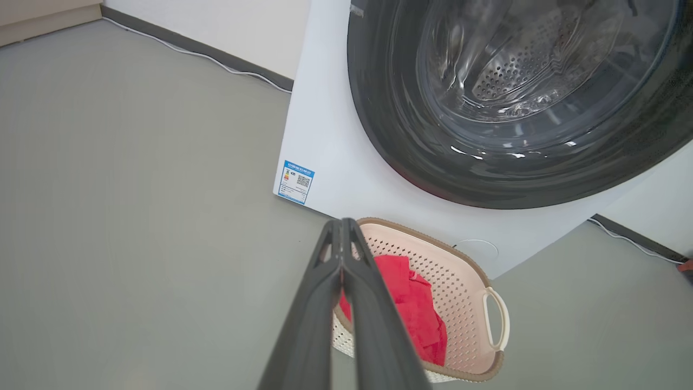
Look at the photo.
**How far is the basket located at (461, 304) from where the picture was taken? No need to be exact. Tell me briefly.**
Roughly 0.59 m.

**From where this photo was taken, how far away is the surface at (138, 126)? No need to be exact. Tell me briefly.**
Roughly 0.74 m.

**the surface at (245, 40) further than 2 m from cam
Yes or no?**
no

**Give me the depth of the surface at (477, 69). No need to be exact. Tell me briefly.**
Maybe 0.43 m.

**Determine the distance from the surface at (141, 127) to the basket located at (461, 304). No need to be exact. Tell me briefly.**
Straight line: 0.97 m.

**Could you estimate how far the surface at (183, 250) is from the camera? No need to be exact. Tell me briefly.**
Estimated at 0.56 m.

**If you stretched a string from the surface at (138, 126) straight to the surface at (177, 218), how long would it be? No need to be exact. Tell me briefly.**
Looks like 0.36 m.

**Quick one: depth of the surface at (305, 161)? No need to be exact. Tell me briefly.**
Approximately 0.63 m.

